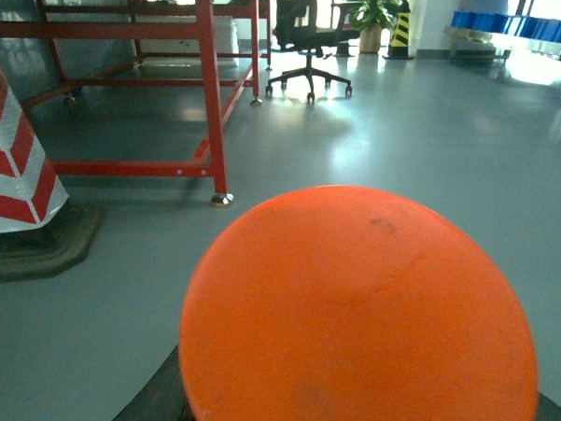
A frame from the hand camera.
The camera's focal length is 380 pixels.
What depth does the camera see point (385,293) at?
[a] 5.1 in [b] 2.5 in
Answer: [b]
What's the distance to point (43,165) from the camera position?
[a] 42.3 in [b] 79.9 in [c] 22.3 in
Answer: [a]
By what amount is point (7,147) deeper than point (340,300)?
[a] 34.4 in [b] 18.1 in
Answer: [a]
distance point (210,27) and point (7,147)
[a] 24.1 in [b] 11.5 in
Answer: [a]
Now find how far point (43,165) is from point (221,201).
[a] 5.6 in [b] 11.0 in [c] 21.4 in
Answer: [c]
